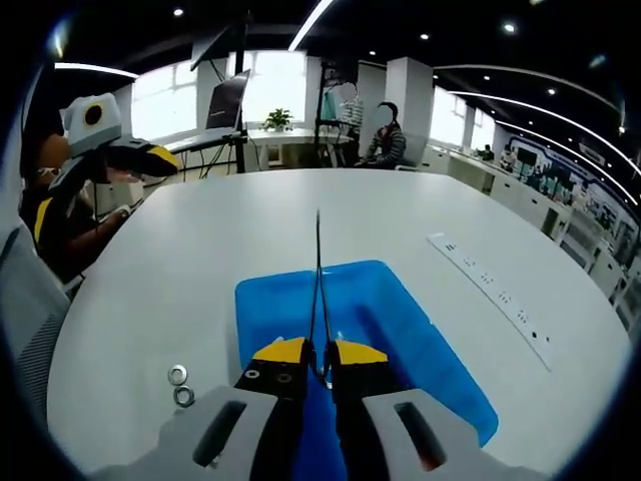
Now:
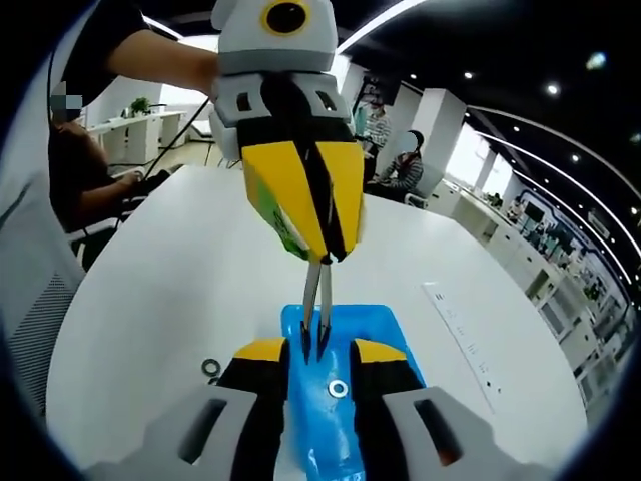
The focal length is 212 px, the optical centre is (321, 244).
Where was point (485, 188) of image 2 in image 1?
[473, 145]
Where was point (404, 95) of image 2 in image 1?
[367, 73]
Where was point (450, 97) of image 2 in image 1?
[413, 64]
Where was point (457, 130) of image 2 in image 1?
[430, 94]
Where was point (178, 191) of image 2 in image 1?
[158, 211]
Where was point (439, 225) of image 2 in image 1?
[436, 184]
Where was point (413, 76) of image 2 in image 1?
[372, 53]
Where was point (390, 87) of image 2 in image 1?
[349, 67]
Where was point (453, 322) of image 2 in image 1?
[473, 270]
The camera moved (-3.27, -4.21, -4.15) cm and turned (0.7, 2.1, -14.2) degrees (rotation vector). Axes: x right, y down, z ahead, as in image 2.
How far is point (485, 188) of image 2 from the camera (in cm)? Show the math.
In image 1: (473, 145)
Lens distortion: too large to triangulate
Estimated depth ~ 468.4 cm
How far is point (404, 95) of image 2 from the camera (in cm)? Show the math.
In image 1: (367, 73)
Lens distortion: too large to triangulate
Estimated depth ~ 356.1 cm
